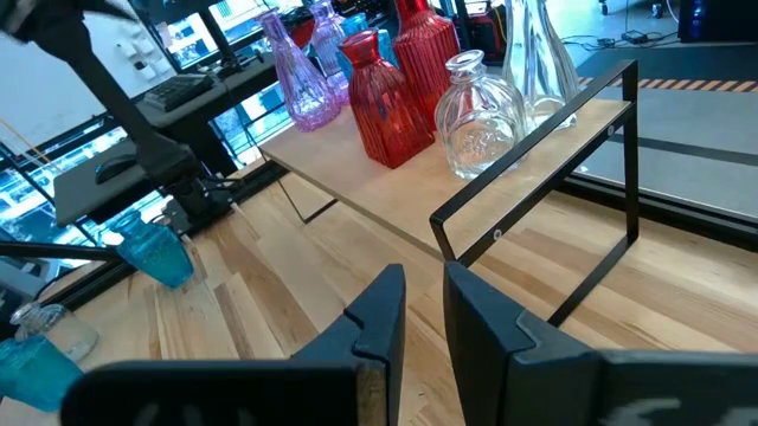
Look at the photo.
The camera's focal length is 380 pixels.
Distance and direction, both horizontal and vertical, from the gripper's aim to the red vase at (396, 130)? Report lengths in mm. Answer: Move 2mm left and 5mm up.
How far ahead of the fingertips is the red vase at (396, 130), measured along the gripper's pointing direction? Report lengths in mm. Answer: It's 246mm.
